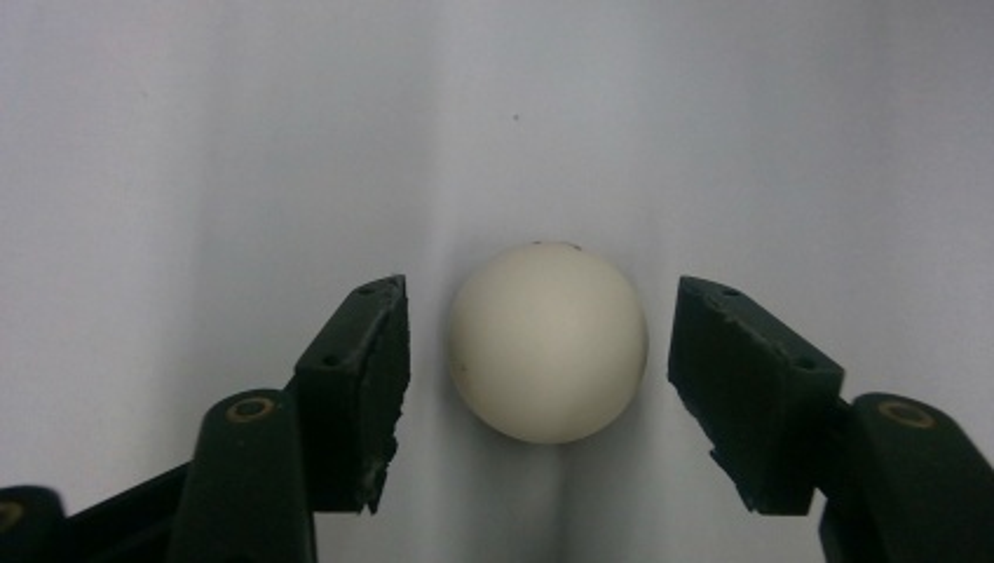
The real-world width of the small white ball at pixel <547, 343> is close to 4 cm.
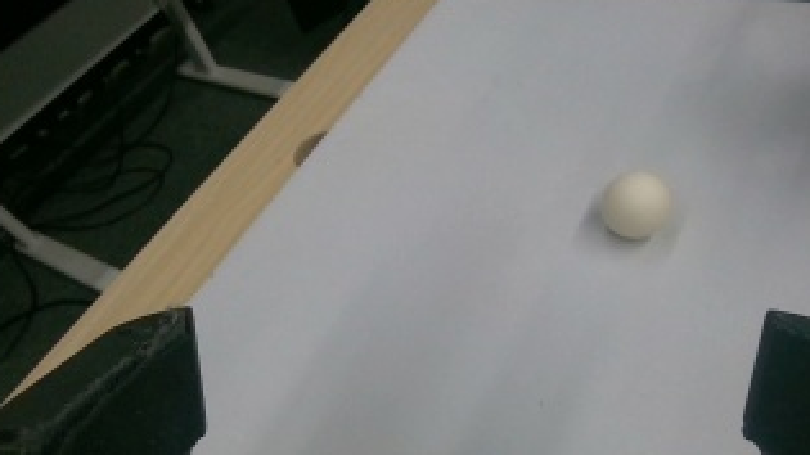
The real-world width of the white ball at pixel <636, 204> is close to 4 cm.
